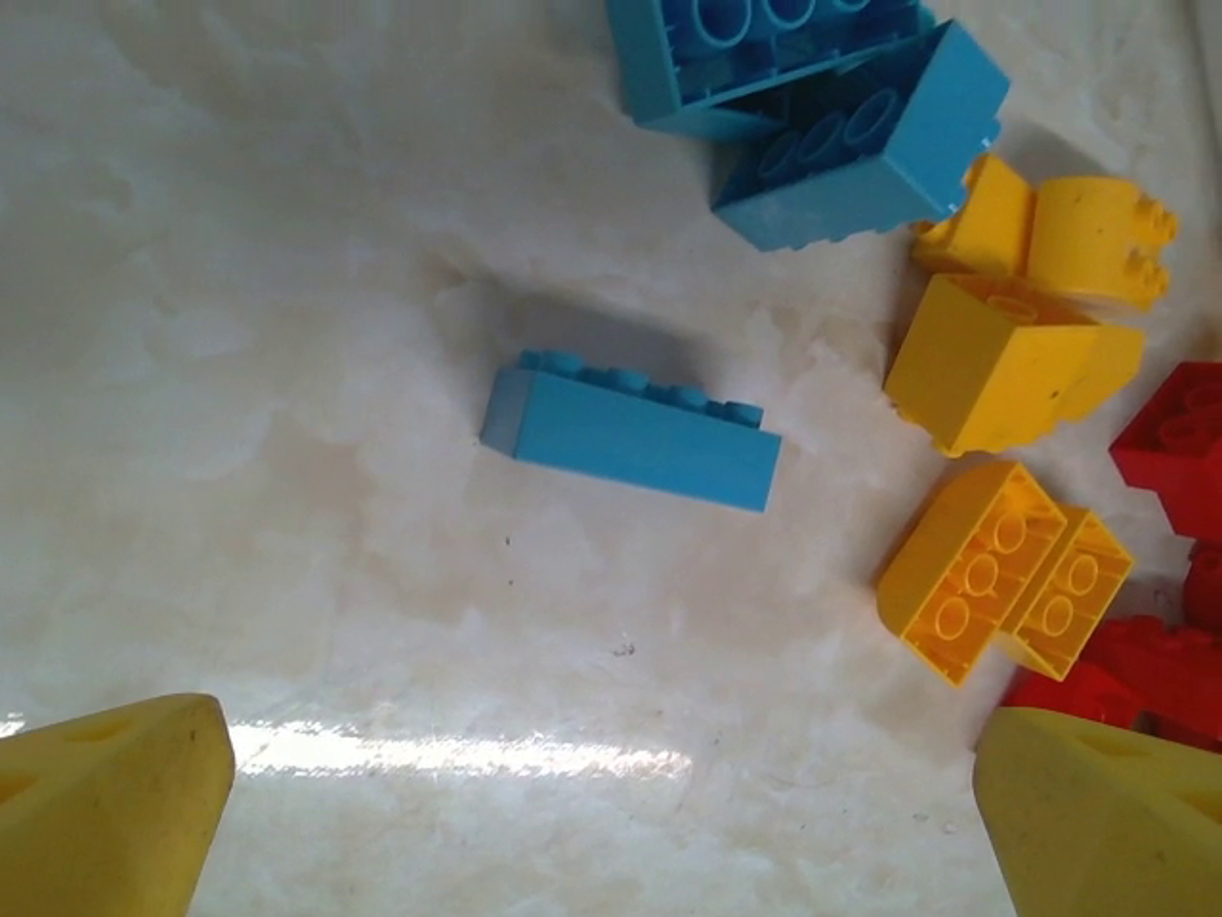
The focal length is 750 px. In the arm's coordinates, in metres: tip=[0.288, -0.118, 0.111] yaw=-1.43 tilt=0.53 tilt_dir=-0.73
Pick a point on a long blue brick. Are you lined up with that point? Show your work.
Long blue brick: at (701, 62)
Spot straight below the gripper: (439, 558)
Error right in the picture ≈ 0.045 m
Error up in the picture ≈ 0.107 m
Picture right, in the arm's axes = (cos(yaw), sin(yaw)) = (cos(-1.43), sin(-1.43)) = (0.140, -0.990)
Picture up, in the arm's axes = (-sin(yaw), cos(yaw)) = (0.990, 0.140)
Move = error right · picture right + error up · picture up = 0.045 · (0.140, -0.990) + 0.107 · (0.990, 0.140) = (0.112, -0.030) m
Target = tip + move = (0.288, -0.118) + (0.112, -0.030) = (0.400, -0.148) m
Distance to move = √(0.112² + (-0.030)²) = 0.116 m
Lined up (within 0.02 m)? 0.116 ≥ 0.02, so no
